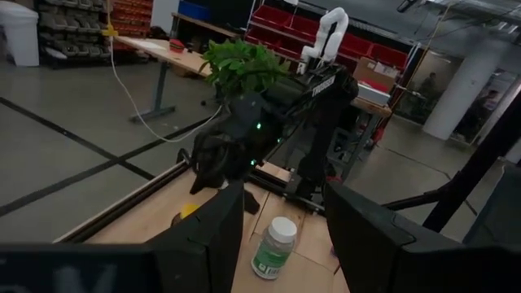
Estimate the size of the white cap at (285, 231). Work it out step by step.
Physical size ≈ 4.9 cm
Edge pixels: (271, 222), (294, 237)
Size in the image = √((294 − 271)² + (237 − 222)²) = 27 px
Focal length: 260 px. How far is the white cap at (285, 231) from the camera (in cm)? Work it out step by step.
Depth = focal length × physical size ÷ size in the image = 260 × 4.9 ÷ 27 = 47.2 cm
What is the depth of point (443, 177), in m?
3.746
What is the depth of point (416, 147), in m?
4.442
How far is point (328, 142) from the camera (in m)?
0.715
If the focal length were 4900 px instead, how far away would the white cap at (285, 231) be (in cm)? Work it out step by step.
Depth = focal length × physical size ÷ size in the image = 4900 × 4.9 ÷ 27 = 889.3 cm
